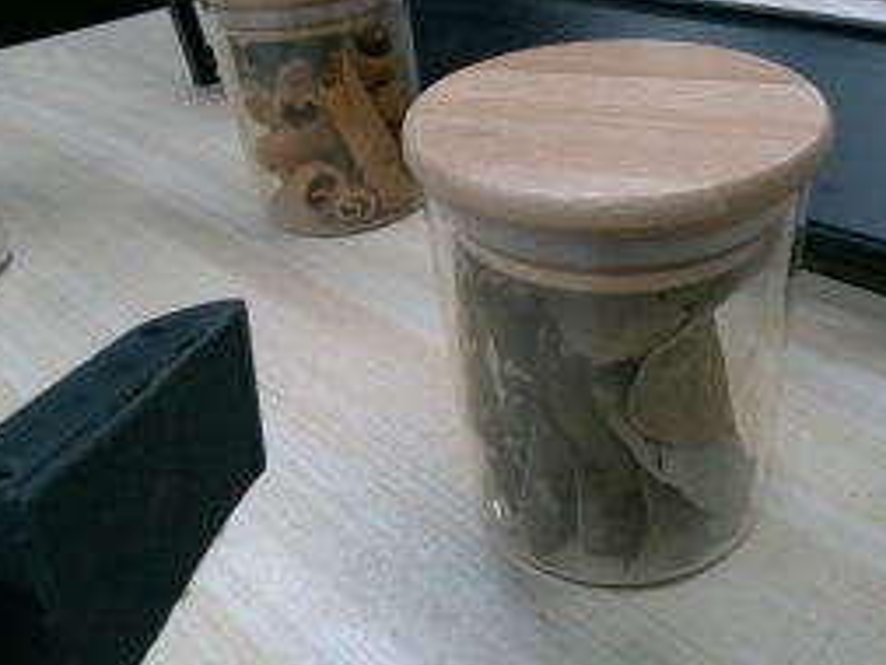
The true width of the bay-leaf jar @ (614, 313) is six centimetres.
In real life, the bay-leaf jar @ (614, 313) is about ten centimetres long.
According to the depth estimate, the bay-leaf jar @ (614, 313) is eleven centimetres from the camera.
